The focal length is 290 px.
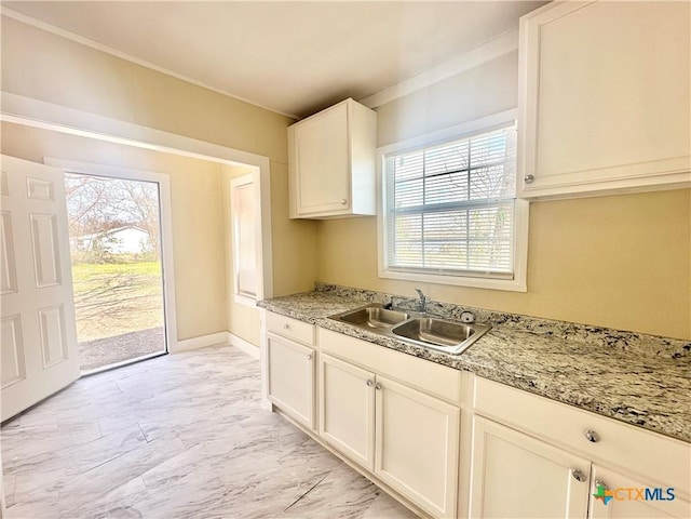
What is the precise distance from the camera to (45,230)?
246 cm

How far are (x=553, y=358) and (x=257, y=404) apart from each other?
2.22m

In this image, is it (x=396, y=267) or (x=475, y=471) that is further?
(x=396, y=267)

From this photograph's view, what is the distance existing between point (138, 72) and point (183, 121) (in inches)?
12.9

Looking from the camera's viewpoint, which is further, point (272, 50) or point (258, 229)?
point (258, 229)

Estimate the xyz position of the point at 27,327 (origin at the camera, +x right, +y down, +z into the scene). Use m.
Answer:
(-2.57, 0.55, 2.32)

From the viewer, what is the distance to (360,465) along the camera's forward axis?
173 cm

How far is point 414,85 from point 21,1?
2070mm

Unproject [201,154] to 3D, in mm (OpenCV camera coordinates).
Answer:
(-1031, -753, 2055)

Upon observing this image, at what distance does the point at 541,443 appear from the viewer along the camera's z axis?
1.03 metres

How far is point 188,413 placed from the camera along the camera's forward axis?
234 centimetres

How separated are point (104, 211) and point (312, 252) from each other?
7.69 ft

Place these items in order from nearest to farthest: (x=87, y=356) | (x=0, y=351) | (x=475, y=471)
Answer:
(x=475, y=471) < (x=0, y=351) < (x=87, y=356)

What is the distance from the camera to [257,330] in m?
3.41

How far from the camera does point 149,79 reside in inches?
71.4

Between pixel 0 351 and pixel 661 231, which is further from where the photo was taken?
pixel 0 351

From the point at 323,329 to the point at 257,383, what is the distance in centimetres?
150

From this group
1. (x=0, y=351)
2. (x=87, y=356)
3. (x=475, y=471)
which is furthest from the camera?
(x=87, y=356)

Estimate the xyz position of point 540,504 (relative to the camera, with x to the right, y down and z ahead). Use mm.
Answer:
(713, 894, 1051)

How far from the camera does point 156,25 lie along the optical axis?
1.48m

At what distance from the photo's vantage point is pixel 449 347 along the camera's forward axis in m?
1.32

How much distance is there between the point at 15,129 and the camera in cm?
239

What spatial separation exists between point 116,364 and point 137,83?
2.88 m
